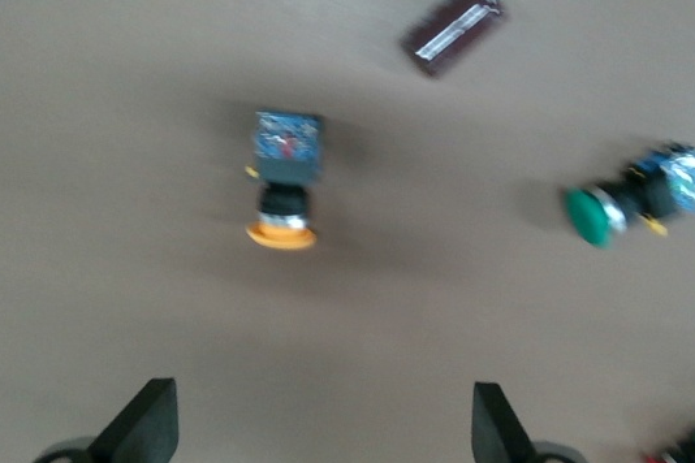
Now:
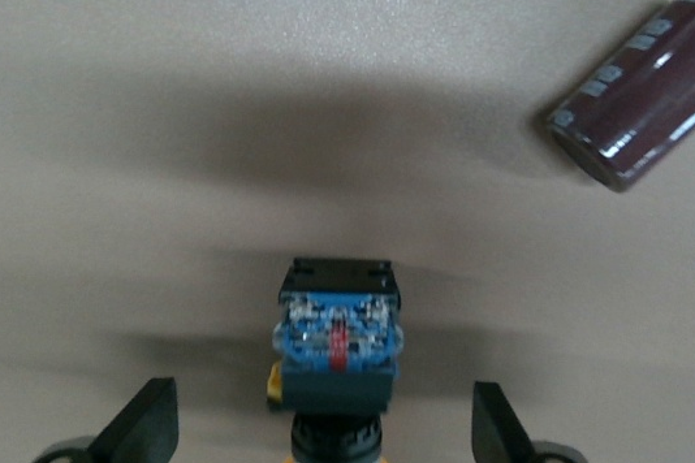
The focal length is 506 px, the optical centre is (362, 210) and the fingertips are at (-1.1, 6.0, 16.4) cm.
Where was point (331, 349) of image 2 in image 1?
[284, 146]
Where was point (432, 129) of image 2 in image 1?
[349, 43]
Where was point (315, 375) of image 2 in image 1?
[275, 159]
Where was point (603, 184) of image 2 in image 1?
[429, 76]
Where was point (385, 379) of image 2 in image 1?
[312, 166]
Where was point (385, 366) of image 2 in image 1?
[311, 158]
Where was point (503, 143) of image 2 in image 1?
[383, 52]
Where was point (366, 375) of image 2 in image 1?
[302, 162]
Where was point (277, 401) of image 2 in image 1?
[254, 176]
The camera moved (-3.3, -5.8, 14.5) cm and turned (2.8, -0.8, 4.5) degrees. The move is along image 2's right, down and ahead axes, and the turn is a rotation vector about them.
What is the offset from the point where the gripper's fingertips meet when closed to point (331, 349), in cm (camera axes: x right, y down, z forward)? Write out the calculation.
Same point in image 1: (284, 146)
Lens distortion: small
Corrected for the turn = (284, 146) rotated by (-2.8, 0.8, -4.5) degrees = (288, 177)
Shift in y = 177 - 349 = -172 px
Pixels from centre = 177 - 210 = -33 px
Depth = (focal length · move down - pixels from centre · move ahead) / shift = (506 · (-5.8) - (-33) · 14.5) / (-172) = (-2934.8 - (-478.5)) / (-172) = -2456.3 / (-172) = 14.3 cm
Right of the camera = (x - centre x) · depth / focal length = (331 - 362) · 14.3 / 506 = -0.9 cm
Down from the camera = (y - centre y) · depth / focal length = (349 - 210) · 14.3 / 506 = 3.9 cm
Offset = (right, down, depth) - fingertips = (-0.9, 3.9, 14.3) - (-1.1, 6.0, 16.4) = (0.2, -2.1, -2.1) cm
If I closed now, would that point be between the fingertips? no
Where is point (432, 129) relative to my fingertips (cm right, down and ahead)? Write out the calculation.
Same point in image 1: (349, 43)
Lens distortion: small
Corrected for the turn = (349, 43) rotated by (-2.8, 0.8, -4.5) degrees = (344, 71)
Shift in x = 344 - 432 = -88 px
Pixels from centre = 344 - 362 = -18 px
Depth = (focal length · move right - pixels from centre · move ahead) / shift = (506 · (-3.3) - (-18) · 14.5) / (-88) = (-1669.8 - (-261)) / (-88) = -1408.8 / (-88) = 16.0 cm
Right of the camera = (x - centre x) · depth / focal length = (432 - 362) · 16.0 / 506 = 2.2 cm
Down from the camera = (y - centre y) · depth / focal length = (129 - 210) · 16.0 / 506 = -2.6 cm
Offset = (right, down, depth) - fingertips = (2.2, -2.6, 16.0) - (-1.1, 6.0, 16.4) = (3.3, -8.6, -0.4) cm
If I closed now, would that point be between the fingertips? no
